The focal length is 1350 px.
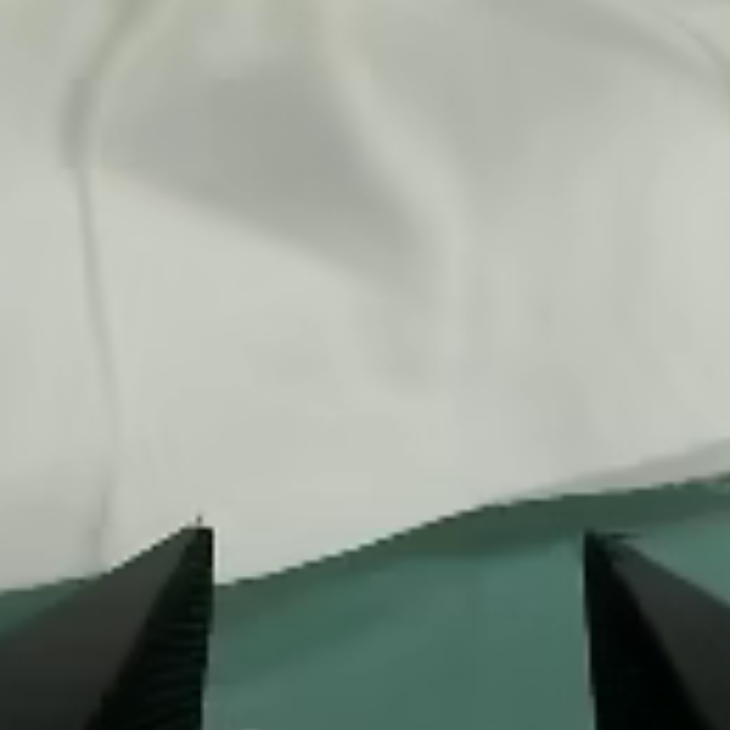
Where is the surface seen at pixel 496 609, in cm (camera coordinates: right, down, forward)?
(3.3, 6.2, 34.0)

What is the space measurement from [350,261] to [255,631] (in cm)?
8.9

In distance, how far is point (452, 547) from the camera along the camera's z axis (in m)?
0.334

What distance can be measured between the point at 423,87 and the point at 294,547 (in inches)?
4.54

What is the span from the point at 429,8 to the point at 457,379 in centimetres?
9.1

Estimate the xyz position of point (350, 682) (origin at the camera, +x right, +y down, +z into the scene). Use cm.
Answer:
(-0.3, 7.6, 32.2)

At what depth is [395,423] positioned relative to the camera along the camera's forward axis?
12.85 inches

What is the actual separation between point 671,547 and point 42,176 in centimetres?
19.1

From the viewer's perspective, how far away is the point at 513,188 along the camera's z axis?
1.115 feet

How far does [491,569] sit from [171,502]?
8.6 centimetres

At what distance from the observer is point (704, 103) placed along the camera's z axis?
0.366m

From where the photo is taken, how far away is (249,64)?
309mm

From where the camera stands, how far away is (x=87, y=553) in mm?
295

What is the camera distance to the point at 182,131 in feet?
0.993

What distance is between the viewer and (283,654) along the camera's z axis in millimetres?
315

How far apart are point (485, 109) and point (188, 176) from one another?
0.262 ft

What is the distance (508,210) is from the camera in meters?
0.339

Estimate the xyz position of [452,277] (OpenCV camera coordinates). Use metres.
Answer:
(0.021, -0.021, 0.333)
